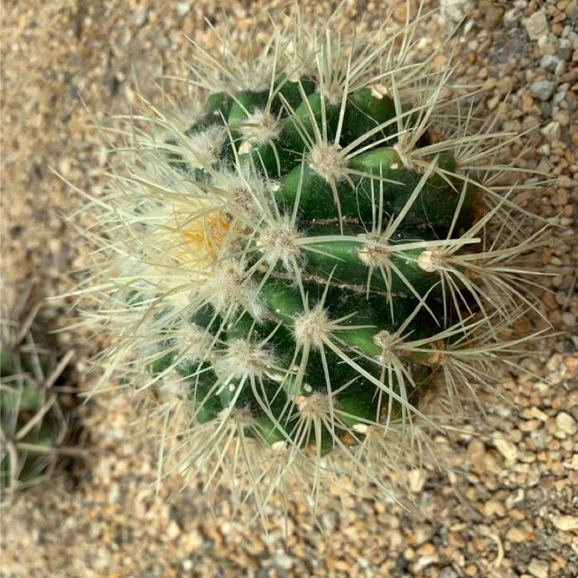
For my lab report, what is the width of the cactus crown at (x=313, y=253)?
Answer: Around 7.9 inches.
Guess how far the cactus crown at (x=313, y=253) is from the lens.
Answer: Around 14.0 inches.
